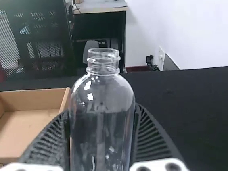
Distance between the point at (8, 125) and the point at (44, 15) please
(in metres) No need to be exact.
0.40 m
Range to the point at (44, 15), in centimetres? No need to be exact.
60 cm
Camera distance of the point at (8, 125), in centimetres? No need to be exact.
36 cm
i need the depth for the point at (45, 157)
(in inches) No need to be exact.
3 in
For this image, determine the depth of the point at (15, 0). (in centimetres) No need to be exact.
57 cm
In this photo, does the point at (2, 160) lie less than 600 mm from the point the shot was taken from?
Yes
